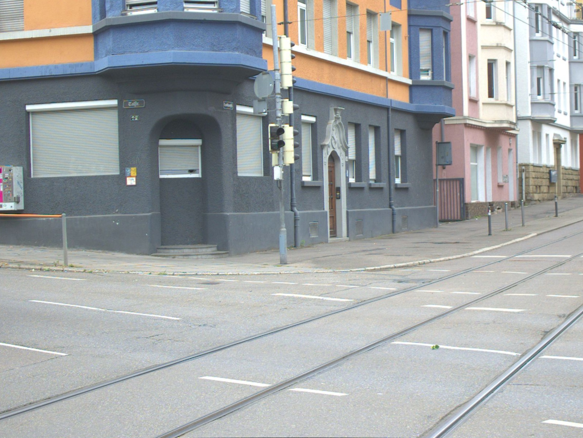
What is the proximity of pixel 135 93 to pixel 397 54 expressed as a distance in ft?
47.2

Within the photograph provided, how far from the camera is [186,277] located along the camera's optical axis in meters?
22.9

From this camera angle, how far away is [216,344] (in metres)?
12.9

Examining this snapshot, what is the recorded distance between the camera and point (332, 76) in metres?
35.1

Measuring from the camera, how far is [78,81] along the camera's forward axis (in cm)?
2897

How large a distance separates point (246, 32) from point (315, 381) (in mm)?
17891

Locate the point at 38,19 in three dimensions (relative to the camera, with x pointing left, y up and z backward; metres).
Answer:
(5.93, 4.63, -29.27)

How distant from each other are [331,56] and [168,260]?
1053 centimetres

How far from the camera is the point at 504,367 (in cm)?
1117

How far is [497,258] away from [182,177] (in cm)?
746

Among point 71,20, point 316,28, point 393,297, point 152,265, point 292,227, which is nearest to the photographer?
point 393,297

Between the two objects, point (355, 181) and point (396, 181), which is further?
point (396, 181)

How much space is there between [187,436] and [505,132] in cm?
4875

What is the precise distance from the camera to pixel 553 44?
2500 inches

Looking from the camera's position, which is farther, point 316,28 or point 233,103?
point 316,28

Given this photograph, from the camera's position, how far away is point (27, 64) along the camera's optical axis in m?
29.5

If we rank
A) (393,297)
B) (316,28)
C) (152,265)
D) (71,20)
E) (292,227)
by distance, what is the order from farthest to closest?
(316,28)
(71,20)
(292,227)
(152,265)
(393,297)

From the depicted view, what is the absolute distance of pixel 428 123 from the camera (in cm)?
4402

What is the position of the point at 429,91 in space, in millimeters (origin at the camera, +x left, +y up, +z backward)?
(-4791, 4403, -43529)

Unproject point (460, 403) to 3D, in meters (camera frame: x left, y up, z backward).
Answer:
(-1.27, -1.38, -9.42)

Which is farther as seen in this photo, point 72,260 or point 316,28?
point 316,28

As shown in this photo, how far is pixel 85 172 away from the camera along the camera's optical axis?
29.2m

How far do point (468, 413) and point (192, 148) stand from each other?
2066 cm
